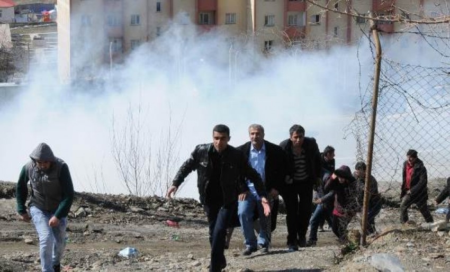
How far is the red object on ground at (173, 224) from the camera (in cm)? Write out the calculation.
Opposite edges: (166, 222), (179, 225)
True span ≈ 22.7 cm
Span in pixels = √((179 - 166)² + (225 - 222)²) = 13 px
Focal length ≈ 760 px
Depth = focal length · true span / span in pixels = 760 · 22.7 / 13 = 1327.1 cm
